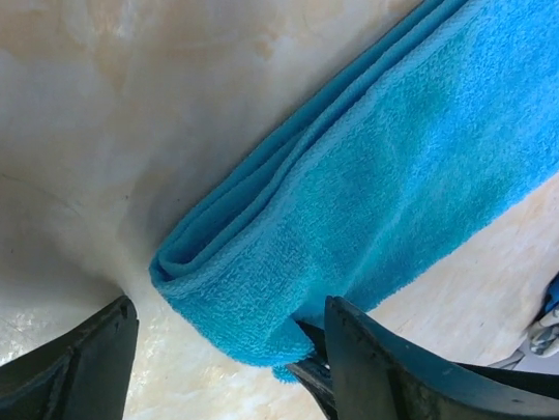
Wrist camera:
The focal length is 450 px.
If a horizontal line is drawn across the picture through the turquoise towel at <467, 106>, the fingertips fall below it.
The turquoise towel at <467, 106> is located 12.0 centimeters from the end effector's fingertips.
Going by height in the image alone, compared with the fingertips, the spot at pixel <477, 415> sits lower.
